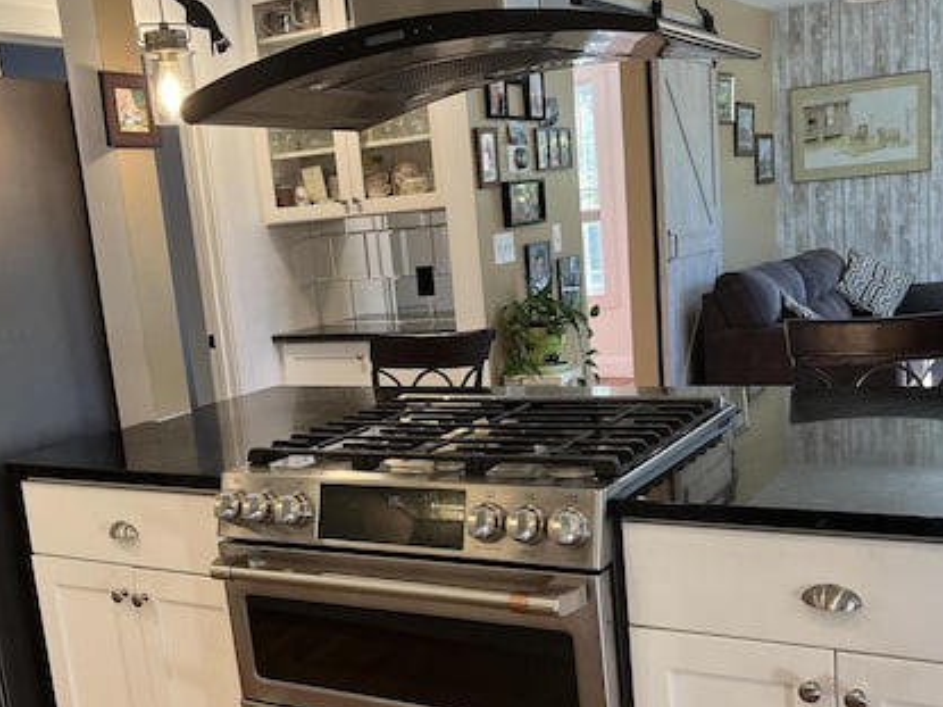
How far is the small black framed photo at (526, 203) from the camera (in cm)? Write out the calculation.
Opposite edges: (523, 179), (523, 227)
Actual size ≈ 20.7 cm
Apparent size = 227 - 179 = 48 px
Focal length ≈ 1070 px
Depth = focal length * actual size / apparent size = 1070 * 20.7 / 48 = 461.4 cm
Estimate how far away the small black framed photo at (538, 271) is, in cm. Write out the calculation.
Opposite edges: (536, 241), (540, 295)
Actual size ≈ 23.6 cm
Apparent size = sqrt((540 - 536)^2 + (295 - 241)^2) = 54 px
Depth = focal length * actual size / apparent size = 1070 * 23.6 / 54 = 467.6 cm
